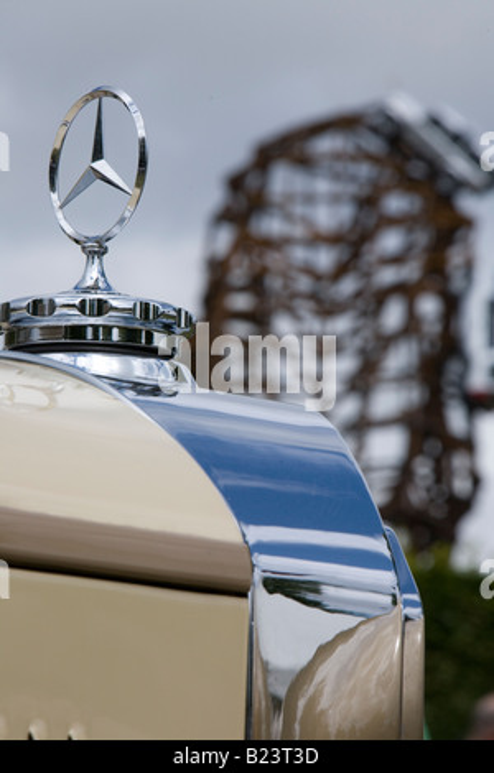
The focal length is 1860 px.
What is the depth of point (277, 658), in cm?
73.9
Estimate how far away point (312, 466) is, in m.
0.785
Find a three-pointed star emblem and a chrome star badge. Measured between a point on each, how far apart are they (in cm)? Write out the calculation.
Three-pointed star emblem: pixel (96, 166), depth ~ 88.3 cm
Chrome star badge: pixel (97, 170), depth ~ 88.2 cm
Difference across the image ~ 0.2 cm
Depth difference = 88.3 - 88.2 = 0.1 cm
Straight-line distance = sqrt(difference across the image**2 + depth difference**2) = sqrt(0.2**2 + 0.1**2) = 0.2 cm
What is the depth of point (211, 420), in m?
0.791
